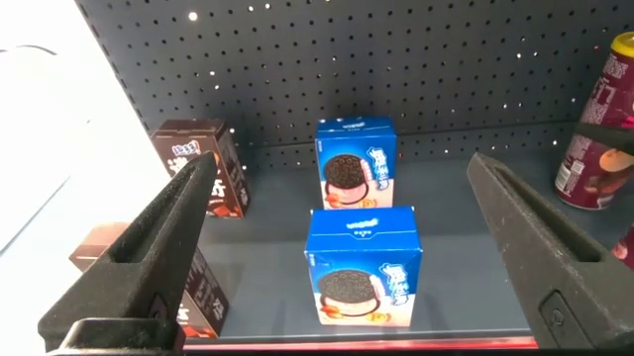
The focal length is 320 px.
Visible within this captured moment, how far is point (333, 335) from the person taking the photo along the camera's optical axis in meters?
0.35

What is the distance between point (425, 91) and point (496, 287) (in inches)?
11.32

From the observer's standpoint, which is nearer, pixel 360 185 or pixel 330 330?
pixel 330 330

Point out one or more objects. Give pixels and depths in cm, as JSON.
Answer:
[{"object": "cans", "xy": [592, 168], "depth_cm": 41.1}]

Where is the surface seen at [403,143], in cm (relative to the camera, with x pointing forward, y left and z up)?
(54.9, -14.5, 6.4)

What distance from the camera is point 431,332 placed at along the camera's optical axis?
34.1cm

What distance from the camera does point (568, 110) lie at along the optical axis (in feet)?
1.64

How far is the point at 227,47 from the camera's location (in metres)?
0.45

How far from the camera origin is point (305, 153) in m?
0.56

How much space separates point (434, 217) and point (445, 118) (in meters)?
0.17

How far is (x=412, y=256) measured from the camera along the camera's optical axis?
0.26 m

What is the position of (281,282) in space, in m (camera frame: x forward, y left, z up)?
(0.409, 0.046, -0.128)

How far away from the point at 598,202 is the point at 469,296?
0.24 metres

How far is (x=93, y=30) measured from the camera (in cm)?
44.4

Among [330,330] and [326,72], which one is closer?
[330,330]

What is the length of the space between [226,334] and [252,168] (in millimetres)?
300

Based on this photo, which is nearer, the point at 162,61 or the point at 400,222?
the point at 400,222

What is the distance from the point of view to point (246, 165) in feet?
1.94
